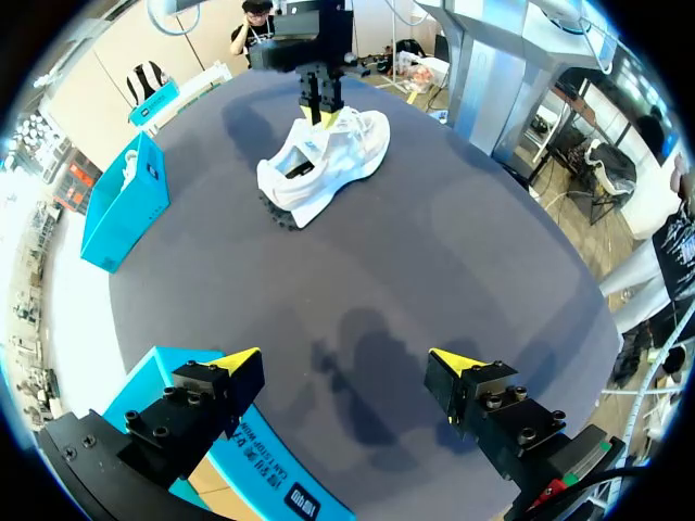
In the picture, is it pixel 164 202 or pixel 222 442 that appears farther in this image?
pixel 164 202

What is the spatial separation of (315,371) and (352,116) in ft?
1.328

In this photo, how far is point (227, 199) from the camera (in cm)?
41.9

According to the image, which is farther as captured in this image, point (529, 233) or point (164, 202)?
point (164, 202)

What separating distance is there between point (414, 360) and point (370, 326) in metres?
0.079

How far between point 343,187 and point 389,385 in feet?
1.082

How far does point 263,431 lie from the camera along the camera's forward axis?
0.248 metres

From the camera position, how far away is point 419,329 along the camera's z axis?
0.987 feet

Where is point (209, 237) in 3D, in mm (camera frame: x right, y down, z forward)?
(-269, -56, 393)

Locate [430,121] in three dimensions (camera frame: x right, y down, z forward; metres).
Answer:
(0.200, -0.342, 0.437)

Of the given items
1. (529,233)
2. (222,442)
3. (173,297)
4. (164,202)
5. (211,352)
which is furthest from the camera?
(164,202)

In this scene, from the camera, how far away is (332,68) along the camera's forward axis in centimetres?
18.4

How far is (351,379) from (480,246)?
11.26 inches

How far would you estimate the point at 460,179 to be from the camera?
37.4 centimetres

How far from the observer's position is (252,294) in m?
0.344

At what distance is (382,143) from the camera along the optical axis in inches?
14.44

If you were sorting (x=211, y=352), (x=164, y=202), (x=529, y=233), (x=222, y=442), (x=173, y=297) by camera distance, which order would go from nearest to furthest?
(x=222, y=442)
(x=211, y=352)
(x=529, y=233)
(x=173, y=297)
(x=164, y=202)

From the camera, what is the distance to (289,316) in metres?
0.327

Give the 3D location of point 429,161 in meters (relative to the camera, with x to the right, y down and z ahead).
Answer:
(0.164, -0.204, 0.394)

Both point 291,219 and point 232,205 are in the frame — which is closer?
point 291,219

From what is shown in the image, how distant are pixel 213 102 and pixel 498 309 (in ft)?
3.612

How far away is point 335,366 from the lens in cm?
29.6

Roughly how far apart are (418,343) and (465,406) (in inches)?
9.54
